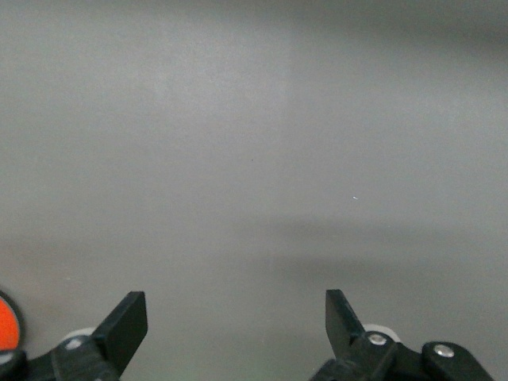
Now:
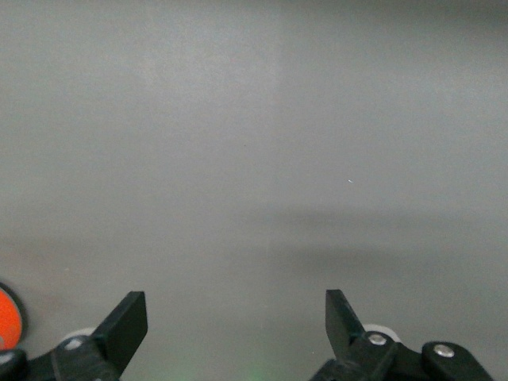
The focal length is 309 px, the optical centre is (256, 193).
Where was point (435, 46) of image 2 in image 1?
[440, 69]
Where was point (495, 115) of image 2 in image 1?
[497, 137]
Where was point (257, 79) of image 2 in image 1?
[266, 96]
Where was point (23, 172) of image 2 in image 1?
[30, 180]
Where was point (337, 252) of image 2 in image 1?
[340, 268]
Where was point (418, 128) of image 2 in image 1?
[422, 147]
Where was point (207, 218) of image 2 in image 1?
[212, 231]
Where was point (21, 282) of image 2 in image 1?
[21, 290]
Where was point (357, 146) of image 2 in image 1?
[362, 163]
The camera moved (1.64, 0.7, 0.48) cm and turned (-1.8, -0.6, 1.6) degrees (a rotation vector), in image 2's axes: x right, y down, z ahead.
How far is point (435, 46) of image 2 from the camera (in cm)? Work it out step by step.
Same point in image 1: (440, 69)
Lens distortion: small
Without the rotation = (440, 69) rotated by (1.8, 0.6, -1.6) degrees = (443, 51)
Parallax in x = 443 - 435 = 8 px, too small to triangulate
Depth by eye: about 49.2 cm
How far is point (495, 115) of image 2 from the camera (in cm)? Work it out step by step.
Same point in image 1: (497, 137)
Lens distortion: small
Without the rotation = (497, 137) rotated by (1.8, 0.6, -1.6) degrees = (502, 120)
Parallax in x = 502 - 495 = 7 px, too small to triangulate
Depth by eye: about 51.3 cm
